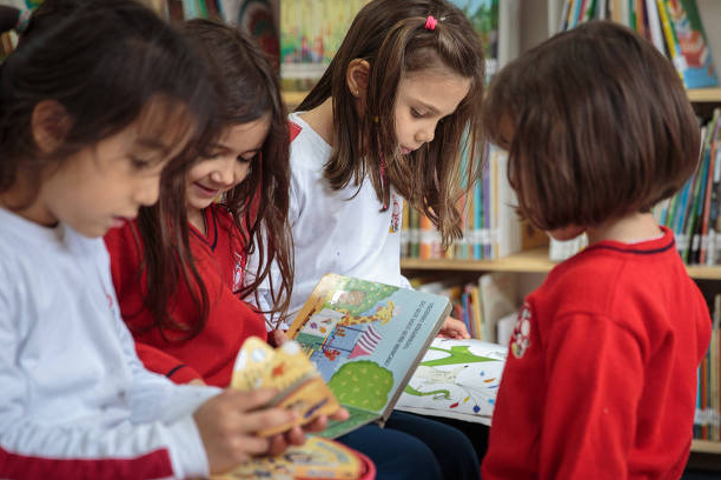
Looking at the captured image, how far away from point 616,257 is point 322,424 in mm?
352

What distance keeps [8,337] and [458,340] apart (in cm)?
85

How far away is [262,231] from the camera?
4.86 ft

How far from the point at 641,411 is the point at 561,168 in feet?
0.89

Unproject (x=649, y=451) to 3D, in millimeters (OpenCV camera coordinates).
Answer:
(305, 223, 1032)

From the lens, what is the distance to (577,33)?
105 cm

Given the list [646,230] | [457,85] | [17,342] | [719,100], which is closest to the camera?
[17,342]

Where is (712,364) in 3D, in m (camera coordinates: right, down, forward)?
(0.81, 0.29, 2.25)

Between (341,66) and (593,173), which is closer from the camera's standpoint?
(593,173)

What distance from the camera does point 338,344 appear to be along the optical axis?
1319mm

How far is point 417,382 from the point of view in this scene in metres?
1.43

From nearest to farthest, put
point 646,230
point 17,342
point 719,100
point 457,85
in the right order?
point 17,342 → point 646,230 → point 457,85 → point 719,100

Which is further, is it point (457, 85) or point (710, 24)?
point (710, 24)

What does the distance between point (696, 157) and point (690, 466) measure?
1539 mm

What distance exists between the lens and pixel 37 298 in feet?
3.03

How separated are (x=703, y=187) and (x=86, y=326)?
64.3 inches

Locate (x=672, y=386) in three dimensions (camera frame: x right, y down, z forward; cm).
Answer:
(34, 16, 107)

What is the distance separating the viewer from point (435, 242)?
2.43 meters

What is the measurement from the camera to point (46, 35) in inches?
37.1

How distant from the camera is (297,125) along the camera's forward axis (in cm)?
166

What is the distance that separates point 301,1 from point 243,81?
128 centimetres

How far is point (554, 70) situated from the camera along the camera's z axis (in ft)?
3.37

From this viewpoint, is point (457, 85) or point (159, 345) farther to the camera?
point (457, 85)
